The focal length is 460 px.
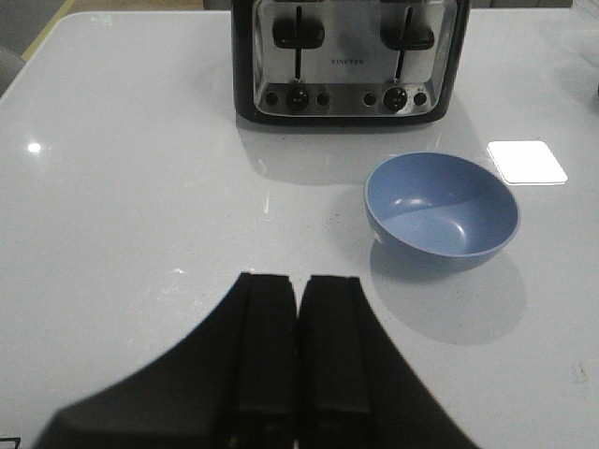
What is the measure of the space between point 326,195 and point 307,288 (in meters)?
0.39

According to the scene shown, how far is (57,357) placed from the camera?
1.177 feet

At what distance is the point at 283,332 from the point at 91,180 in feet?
1.56

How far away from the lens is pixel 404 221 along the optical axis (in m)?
0.46

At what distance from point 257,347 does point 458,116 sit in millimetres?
580

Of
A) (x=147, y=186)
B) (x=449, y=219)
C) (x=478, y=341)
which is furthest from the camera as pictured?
(x=147, y=186)

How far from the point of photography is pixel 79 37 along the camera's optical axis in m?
0.75

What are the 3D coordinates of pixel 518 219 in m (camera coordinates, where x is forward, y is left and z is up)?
(0.391, -0.184, -0.013)

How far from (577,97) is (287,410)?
28.01 inches

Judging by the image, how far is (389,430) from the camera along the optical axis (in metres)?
0.07

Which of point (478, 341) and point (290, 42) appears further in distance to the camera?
point (290, 42)

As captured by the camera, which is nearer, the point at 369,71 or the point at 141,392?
the point at 141,392

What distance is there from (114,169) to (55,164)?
6.8 cm

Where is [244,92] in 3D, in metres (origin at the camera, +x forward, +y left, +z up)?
(0.541, 0.065, 0.131)

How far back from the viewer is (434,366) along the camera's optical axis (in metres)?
0.36

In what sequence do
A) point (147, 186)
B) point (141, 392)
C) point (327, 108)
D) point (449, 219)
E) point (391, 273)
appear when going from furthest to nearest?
point (327, 108)
point (147, 186)
point (449, 219)
point (391, 273)
point (141, 392)

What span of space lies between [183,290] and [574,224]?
38.8 centimetres

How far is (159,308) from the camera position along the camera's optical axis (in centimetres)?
39.0

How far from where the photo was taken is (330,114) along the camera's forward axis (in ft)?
1.80

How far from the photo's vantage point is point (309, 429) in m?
0.07

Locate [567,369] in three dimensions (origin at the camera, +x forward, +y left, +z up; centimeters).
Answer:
(35.7, -20.6, -12.8)

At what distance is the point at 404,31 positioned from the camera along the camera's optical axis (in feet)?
1.61
